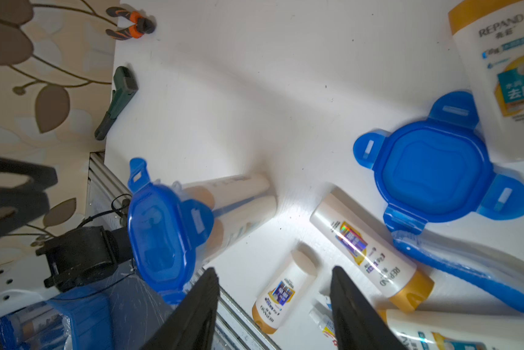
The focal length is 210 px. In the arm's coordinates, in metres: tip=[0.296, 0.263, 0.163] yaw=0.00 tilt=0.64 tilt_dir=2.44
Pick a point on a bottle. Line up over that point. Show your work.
Bottle: at (276, 298)
Where the gripper would land: (338, 205)
Offset right in the image: about -0.069 m
Offset up in the image: about -0.118 m
Image right, in the arm's axes = (cos(yaw), sin(yaw)) = (cos(0.00), sin(0.00)) = (1.000, 0.000)
Image up, in the arm's axes = (-sin(yaw), cos(yaw)) = (0.000, 1.000)
Move = offset right * image right + offset up * image up = -0.069 * (1.000, 0.000) + (-0.118) * (0.000, 1.000) = (-0.069, -0.118) m
Goal = tip + move = (0.296, 0.263) + (-0.069, -0.118) = (0.227, 0.145) m
Distance to move = sqrt((-0.069)^2 + (-0.118)^2) = 0.137 m
Lined up before the move (within 0.02 m)? 0.137 >= 0.02, so no
